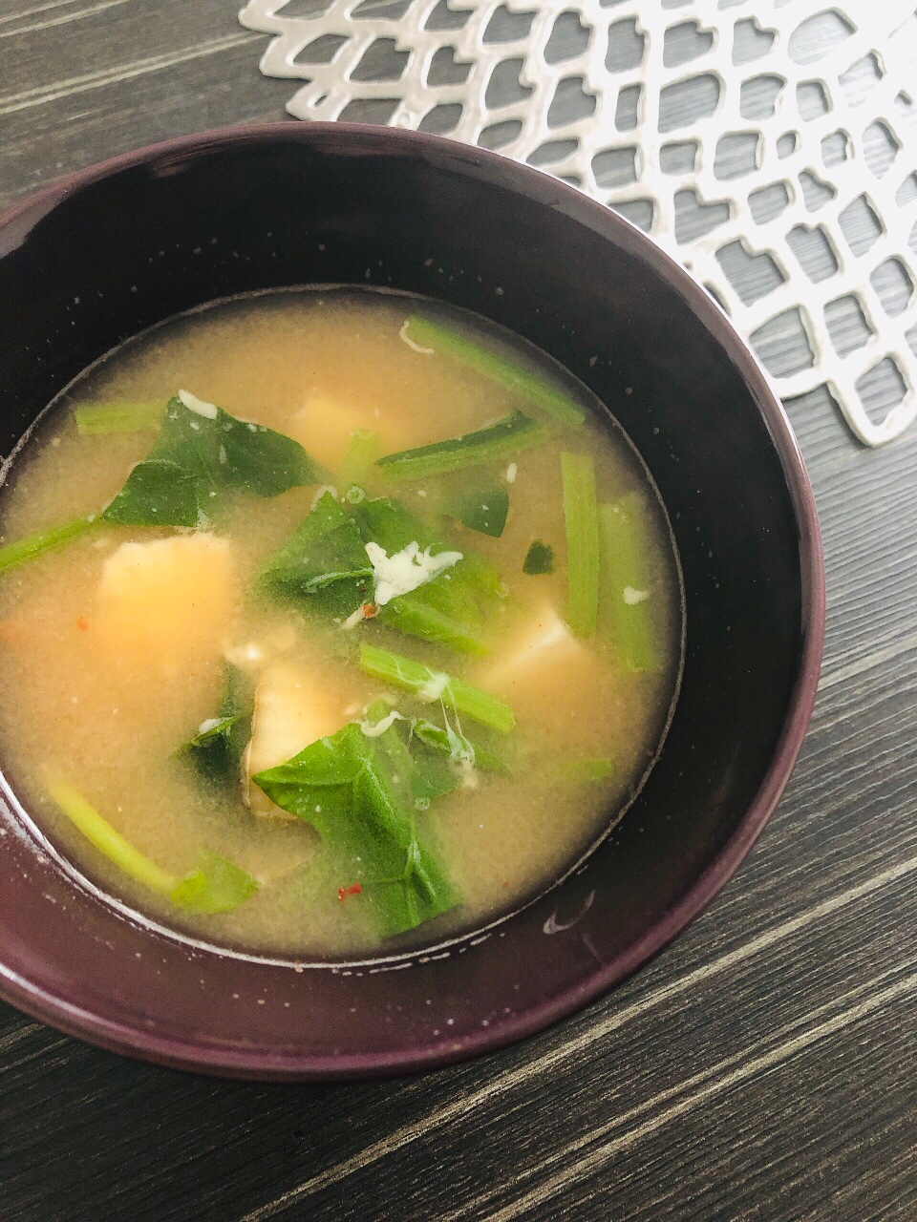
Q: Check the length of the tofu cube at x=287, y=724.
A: ~0.8 inches
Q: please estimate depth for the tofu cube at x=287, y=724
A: ~6.2 inches
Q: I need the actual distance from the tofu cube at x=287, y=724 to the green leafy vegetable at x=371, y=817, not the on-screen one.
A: ~0.7 inches
